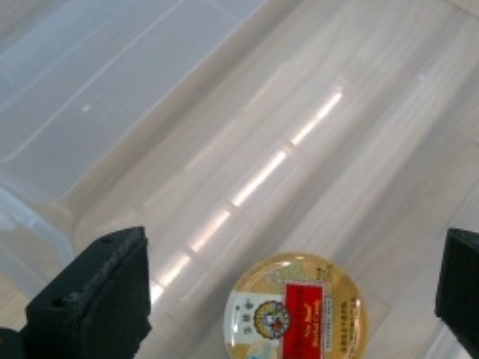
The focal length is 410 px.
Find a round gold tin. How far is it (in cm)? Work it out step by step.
Position in the image: (295, 324)
Edges: (225, 325), (366, 325)
Size in the image = 366 − 225 = 141 px
Physical size ≈ 6.8 cm
Distance = focal length × physical size ÷ size in the image = 410 × 6.8 ÷ 141 = 19.8 cm
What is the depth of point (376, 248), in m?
0.237
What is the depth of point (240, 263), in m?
0.234
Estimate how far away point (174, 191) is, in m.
0.249
